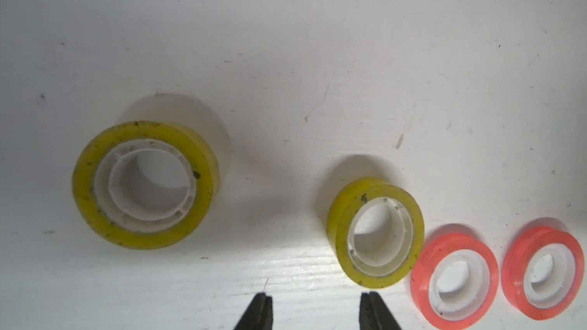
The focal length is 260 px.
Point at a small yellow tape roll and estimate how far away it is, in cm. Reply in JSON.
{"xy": [375, 262], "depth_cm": 13.1}
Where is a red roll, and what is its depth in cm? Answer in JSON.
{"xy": [452, 310], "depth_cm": 15.2}
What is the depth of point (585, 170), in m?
0.167
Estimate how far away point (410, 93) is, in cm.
13.8
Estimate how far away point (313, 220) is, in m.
0.134
